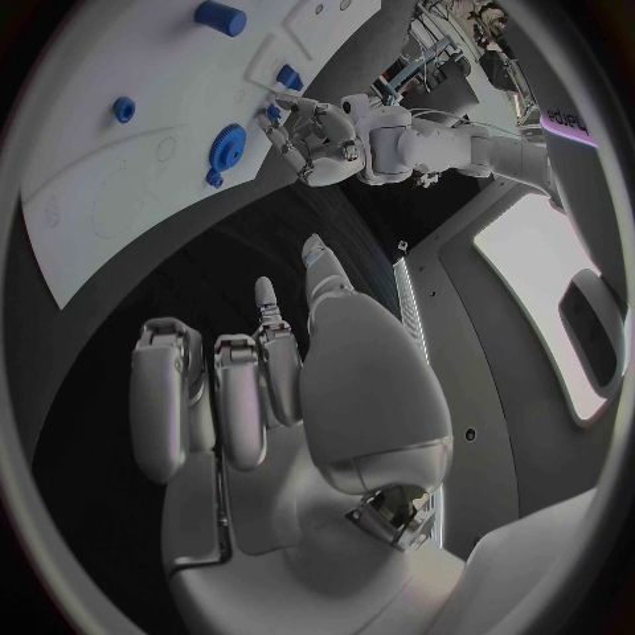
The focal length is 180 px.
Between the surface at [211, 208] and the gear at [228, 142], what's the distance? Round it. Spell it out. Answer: six inches
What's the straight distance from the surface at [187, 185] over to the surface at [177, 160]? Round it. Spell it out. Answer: two inches
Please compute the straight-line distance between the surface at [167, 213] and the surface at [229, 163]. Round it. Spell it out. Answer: four inches
